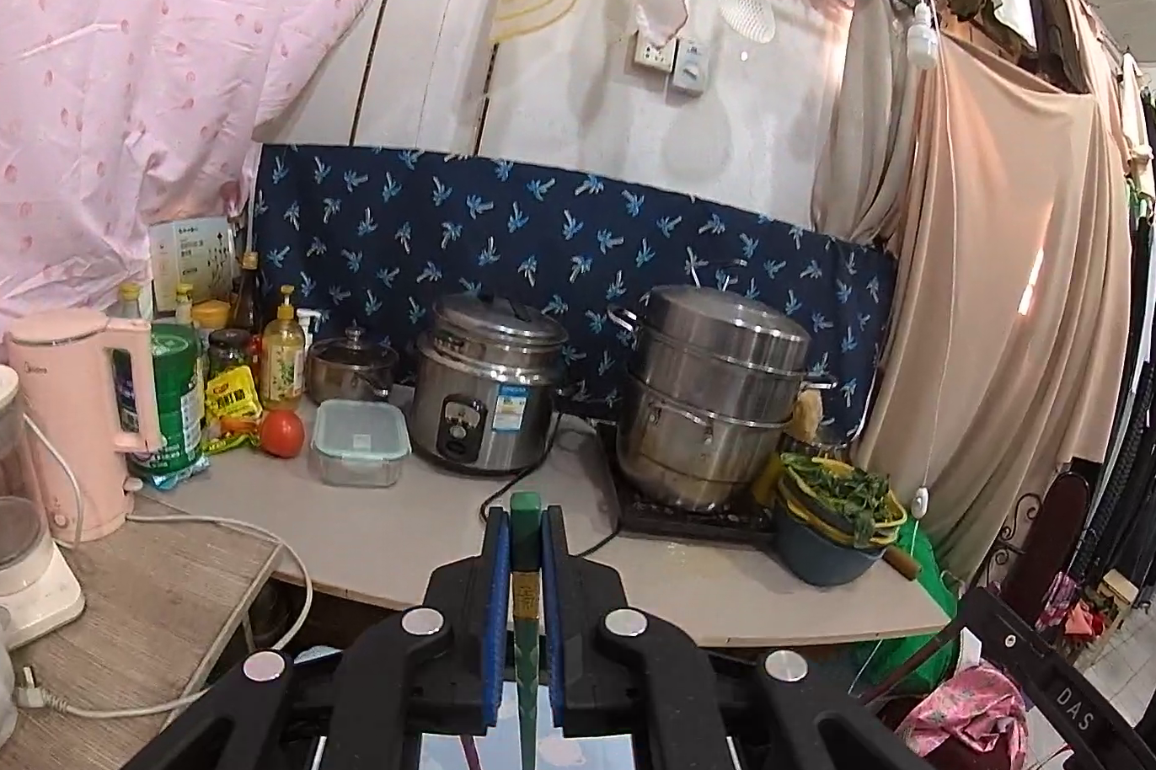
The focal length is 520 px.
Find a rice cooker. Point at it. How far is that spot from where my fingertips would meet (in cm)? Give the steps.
Where the fingertips would meet: at (523, 520), depth: about 13.1 cm
Rice cooker: at (484, 391), depth: about 78.8 cm
Forward = object depth - fingertip depth = 78.8 - 13.1 = 65.7 cm
Right of the fingertips: about -6.0 cm
Down from the fingertips: about -2.7 cm
Total distance = sqrt(forward^2 + right^2 + down^2) = sqrt(65.7^2 + (-6.0)^2 + (-2.7)^2) = 66.0 cm
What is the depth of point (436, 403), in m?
0.810
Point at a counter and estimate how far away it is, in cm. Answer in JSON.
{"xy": [438, 522], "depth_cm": 70.6}
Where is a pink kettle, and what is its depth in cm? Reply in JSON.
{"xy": [86, 419], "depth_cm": 40.7}
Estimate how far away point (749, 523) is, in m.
0.778
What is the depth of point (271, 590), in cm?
56.8
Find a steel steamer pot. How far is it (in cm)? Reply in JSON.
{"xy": [708, 396], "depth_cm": 71.2}
